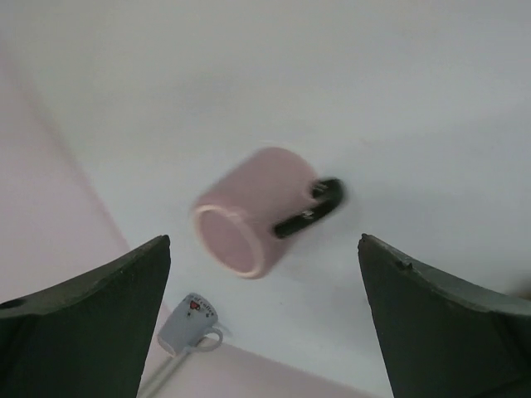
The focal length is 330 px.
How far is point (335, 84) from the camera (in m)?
0.23
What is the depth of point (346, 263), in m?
0.31
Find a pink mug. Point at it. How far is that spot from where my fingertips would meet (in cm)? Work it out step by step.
Where the fingertips would meet: at (264, 240), depth ≈ 14.9 cm
Pink mug: at (250, 215), depth ≈ 22.7 cm
Forward = object depth - fingertip depth = 22.7 - 14.9 = 7.8 cm
Right of the fingertips ≈ -1.1 cm
Down from the fingertips ≈ -0.8 cm
Total distance = √(forward² + right² + down²) = √(7.8² + (-1.1)² + (-0.8)²) = 7.9 cm
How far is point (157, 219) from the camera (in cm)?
48.9
